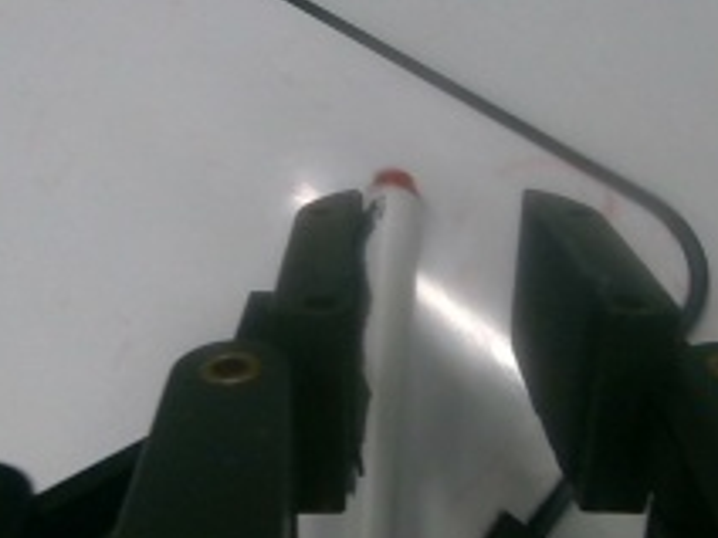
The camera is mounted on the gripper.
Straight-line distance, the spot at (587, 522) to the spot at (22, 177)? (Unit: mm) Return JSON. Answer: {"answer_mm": 129}
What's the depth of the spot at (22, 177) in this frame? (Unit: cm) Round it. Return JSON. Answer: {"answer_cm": 16}
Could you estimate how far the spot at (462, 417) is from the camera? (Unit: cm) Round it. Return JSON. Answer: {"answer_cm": 12}
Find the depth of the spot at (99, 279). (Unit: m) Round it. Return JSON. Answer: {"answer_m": 0.14}
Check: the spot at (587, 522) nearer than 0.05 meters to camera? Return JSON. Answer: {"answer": false}
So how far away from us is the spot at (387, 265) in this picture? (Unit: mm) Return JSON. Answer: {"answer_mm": 137}
